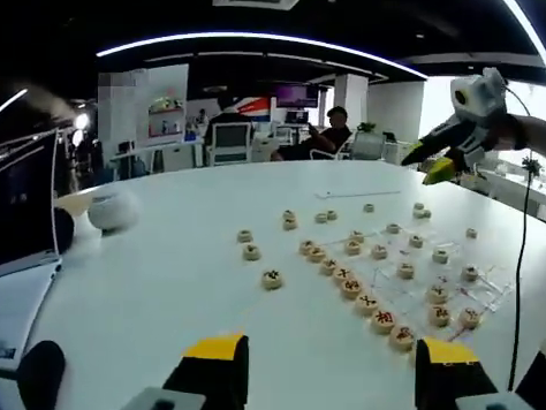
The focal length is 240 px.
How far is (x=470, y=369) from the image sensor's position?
52mm

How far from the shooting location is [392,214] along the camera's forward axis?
1.667 feet

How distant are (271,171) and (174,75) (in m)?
3.651

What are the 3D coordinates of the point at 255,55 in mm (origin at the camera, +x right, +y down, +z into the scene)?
(-568, -3310, 4694)

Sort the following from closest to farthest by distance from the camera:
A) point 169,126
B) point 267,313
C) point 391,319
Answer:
1. point 391,319
2. point 267,313
3. point 169,126

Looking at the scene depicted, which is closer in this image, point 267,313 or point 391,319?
point 391,319

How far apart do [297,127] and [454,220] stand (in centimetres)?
303.0

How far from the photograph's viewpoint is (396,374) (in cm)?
15.1

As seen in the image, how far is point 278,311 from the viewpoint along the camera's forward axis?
24.6 cm

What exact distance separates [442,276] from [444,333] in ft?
0.393

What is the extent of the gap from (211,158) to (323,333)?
107.99 inches

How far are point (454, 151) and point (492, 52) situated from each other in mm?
4169

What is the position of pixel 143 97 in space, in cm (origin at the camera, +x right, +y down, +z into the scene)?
(-226.5, -181.4, 339.1)

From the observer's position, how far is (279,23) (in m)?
3.228

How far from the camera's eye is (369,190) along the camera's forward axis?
2.293 feet

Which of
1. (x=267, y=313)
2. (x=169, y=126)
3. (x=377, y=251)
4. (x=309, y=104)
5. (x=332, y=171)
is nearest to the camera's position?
(x=267, y=313)

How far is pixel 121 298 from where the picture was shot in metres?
0.261

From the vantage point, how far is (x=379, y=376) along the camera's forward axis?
0.154 m

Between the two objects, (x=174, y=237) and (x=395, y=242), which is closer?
(x=395, y=242)

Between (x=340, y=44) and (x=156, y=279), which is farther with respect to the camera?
(x=340, y=44)

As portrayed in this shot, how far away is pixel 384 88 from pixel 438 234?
6468 millimetres

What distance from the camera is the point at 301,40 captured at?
360.4 cm

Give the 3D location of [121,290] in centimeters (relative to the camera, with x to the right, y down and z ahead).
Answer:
(-21.9, 10.8, 27.7)
